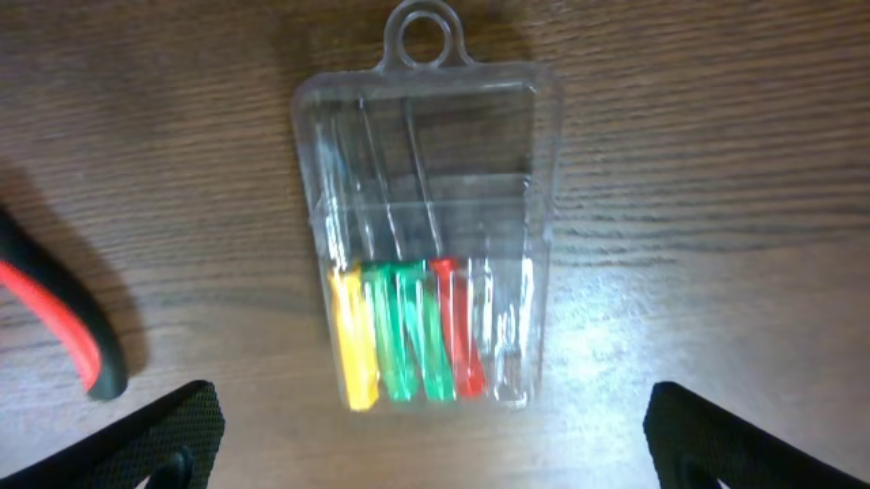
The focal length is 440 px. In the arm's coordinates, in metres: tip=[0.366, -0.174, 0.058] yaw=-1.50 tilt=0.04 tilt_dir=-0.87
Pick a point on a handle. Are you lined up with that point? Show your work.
Handle: at (37, 279)
Where the gripper would land: (426, 286)
Gap right in the image ~ -0.130 m
Gap up in the image ~ 0.000 m
Image right, in the arm's axes = (cos(yaw), sin(yaw)) = (cos(-1.50), sin(-1.50)) = (0.071, -0.997)
Image up, in the arm's axes = (-sin(yaw), cos(yaw)) = (0.997, 0.071)
Move = gap right * image right + gap up * image up = -0.130 * (0.071, -0.997) + 0.000 * (0.997, 0.071) = (-0.009, 0.130) m
New position = tip + move = (0.366, -0.174) + (-0.009, 0.130) = (0.357, -0.044) m
Distance to move = sqrt((-0.009)**2 + 0.130**2) = 0.130 m
Lined up (within 0.02 m)? 0.130 >= 0.02, so no
